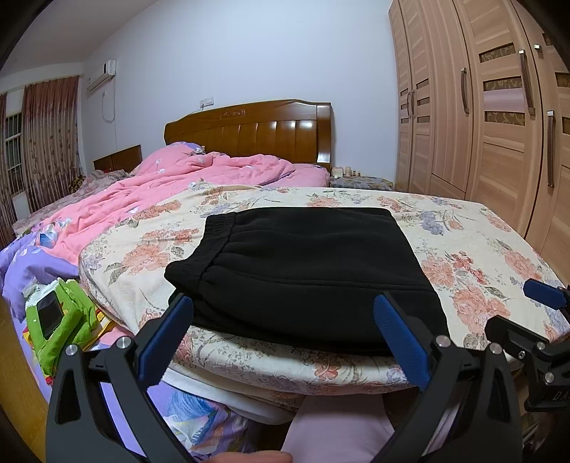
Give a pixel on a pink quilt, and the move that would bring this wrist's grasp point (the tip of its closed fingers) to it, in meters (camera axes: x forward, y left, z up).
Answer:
[179, 185], offset (0.868, 0.518, 0.287)

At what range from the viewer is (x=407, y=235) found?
15.62 inches

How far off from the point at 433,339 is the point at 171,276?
242mm

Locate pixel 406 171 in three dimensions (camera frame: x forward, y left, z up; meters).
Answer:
(1.462, -0.957, 0.500)

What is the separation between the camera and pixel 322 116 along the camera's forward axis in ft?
5.416

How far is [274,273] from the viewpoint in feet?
0.749

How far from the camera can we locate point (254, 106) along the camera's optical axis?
1.769 meters

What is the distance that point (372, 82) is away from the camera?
146.7cm

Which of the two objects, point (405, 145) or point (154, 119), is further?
point (154, 119)

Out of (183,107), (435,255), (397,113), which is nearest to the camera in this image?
(435,255)

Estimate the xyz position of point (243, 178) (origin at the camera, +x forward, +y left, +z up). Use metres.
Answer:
(1.167, 0.216, 0.315)

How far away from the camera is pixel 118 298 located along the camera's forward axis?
263 millimetres

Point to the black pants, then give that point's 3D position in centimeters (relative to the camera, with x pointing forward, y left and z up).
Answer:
(302, 270), at (23.3, -2.2, -3.7)

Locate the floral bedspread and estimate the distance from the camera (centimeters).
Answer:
(464, 250), 33.0 centimeters

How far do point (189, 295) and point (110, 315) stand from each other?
212 mm

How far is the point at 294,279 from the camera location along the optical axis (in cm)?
21.8

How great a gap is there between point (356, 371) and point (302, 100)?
200.8 centimetres

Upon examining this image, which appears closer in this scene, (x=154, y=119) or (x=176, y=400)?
(x=176, y=400)

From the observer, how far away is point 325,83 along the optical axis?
158.5 cm

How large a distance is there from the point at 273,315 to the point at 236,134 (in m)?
1.980
